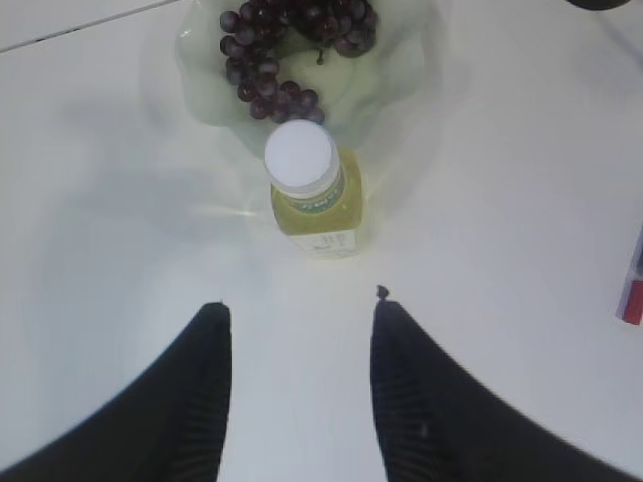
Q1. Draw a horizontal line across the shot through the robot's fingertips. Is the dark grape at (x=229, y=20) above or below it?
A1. above

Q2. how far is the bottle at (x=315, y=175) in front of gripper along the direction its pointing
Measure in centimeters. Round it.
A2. approx. 17 cm

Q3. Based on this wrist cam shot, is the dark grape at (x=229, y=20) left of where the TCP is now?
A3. yes

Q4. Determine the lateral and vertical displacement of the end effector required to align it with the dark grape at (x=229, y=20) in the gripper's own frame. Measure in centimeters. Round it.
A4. left: 6 cm, up: 5 cm

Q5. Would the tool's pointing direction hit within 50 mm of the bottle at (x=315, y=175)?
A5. yes

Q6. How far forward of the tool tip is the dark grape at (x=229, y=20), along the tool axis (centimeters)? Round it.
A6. approx. 41 cm

